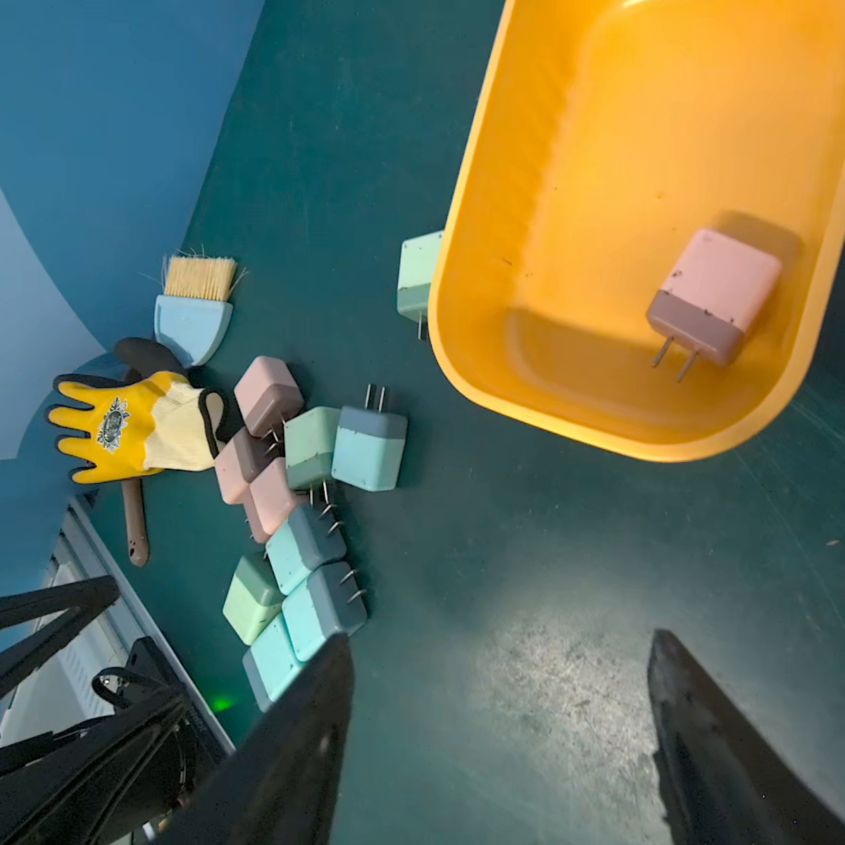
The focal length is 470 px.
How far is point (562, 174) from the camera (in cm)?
27.9
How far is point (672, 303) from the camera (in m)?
0.214
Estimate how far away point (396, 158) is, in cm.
35.5
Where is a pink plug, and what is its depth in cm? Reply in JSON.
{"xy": [714, 298], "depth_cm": 20.5}
